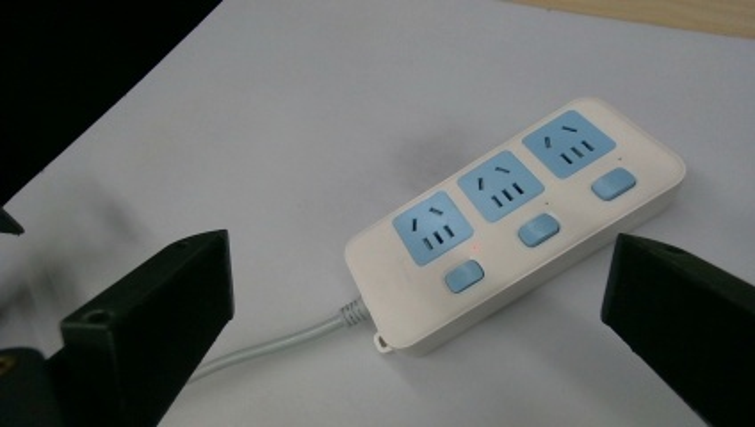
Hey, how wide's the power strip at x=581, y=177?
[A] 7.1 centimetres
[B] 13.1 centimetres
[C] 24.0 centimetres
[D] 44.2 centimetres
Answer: A
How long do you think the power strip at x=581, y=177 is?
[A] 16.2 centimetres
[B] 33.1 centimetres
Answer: A
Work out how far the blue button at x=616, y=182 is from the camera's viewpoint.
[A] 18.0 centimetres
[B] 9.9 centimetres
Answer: A
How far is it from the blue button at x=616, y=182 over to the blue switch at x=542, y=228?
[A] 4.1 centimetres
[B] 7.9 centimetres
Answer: A
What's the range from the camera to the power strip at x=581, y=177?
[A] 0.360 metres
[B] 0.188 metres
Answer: B
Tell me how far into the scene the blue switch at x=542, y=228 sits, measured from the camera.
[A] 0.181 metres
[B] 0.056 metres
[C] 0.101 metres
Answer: A
